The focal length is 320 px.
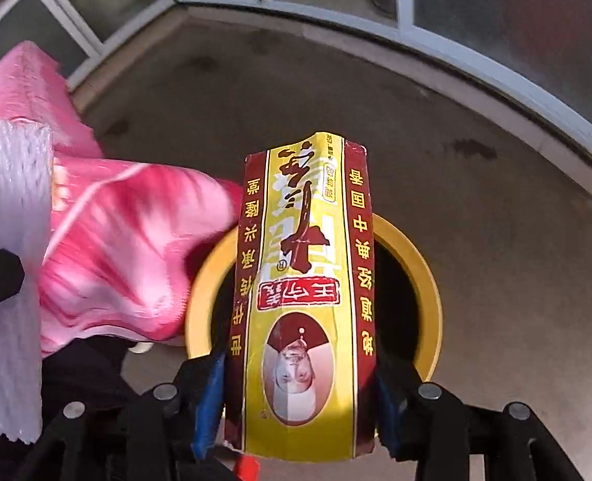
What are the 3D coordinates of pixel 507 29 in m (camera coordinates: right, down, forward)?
(0.409, -0.416, 0.407)

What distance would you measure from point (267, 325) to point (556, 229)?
71.3cm

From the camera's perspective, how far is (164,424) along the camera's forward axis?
0.208 feet

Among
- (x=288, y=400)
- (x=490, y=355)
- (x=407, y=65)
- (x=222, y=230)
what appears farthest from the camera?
(x=407, y=65)

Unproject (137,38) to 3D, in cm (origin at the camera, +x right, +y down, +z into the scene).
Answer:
(-74.4, -95.7, 112.7)

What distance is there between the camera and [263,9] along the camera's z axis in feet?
2.833

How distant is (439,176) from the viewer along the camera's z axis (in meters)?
0.627

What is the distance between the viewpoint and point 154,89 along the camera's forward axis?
3.340 ft

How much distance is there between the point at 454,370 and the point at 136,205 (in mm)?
550

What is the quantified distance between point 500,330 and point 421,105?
0.560 m

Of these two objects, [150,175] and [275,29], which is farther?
[275,29]

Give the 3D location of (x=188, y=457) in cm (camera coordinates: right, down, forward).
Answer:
(-2.6, 5.2, 6.0)

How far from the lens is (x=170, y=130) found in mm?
889

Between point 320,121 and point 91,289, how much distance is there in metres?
0.671

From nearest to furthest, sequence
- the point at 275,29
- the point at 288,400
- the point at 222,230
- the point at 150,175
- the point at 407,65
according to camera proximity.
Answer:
the point at 288,400 < the point at 150,175 < the point at 222,230 < the point at 407,65 < the point at 275,29

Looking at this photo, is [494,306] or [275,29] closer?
[494,306]

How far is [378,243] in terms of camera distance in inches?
13.59

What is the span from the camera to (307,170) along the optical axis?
0.120 m

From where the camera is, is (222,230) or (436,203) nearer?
(222,230)

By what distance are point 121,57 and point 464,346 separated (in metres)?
1.669

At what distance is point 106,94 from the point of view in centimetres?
114.0

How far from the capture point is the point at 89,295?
229 mm
